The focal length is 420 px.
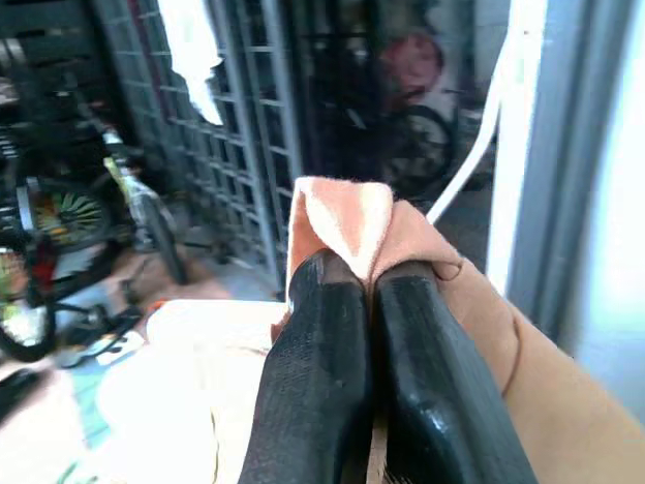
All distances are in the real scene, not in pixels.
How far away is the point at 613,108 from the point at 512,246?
0.955 feet

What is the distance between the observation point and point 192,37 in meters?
1.200

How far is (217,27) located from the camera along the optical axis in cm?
111.2

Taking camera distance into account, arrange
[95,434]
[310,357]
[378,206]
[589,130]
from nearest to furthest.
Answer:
[310,357] → [378,206] → [589,130] → [95,434]

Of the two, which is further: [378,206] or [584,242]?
[584,242]

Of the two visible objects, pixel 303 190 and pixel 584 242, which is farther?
pixel 584 242

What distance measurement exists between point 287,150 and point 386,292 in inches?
45.13

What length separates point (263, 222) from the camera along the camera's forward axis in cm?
132.6

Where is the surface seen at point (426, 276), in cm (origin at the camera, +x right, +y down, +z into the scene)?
(1.8, 0.6, 7.4)

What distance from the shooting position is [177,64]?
1.301 metres

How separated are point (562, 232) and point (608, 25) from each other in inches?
11.18

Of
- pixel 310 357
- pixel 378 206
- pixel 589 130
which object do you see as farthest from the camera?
pixel 589 130

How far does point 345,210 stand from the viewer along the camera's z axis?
9.0cm

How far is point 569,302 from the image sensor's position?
2.323 ft

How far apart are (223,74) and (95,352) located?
94.7 cm

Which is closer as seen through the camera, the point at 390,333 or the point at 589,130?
the point at 390,333

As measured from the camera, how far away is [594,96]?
54.1cm

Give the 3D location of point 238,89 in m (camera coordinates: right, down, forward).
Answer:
(-0.232, -0.418, 1.143)

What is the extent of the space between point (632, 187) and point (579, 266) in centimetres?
15.0

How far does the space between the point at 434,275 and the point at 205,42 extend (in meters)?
1.285

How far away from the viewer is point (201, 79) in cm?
127.8

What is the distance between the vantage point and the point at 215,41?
3.787ft

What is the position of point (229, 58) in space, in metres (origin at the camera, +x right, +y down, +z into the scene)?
(-0.248, -0.490, 1.111)
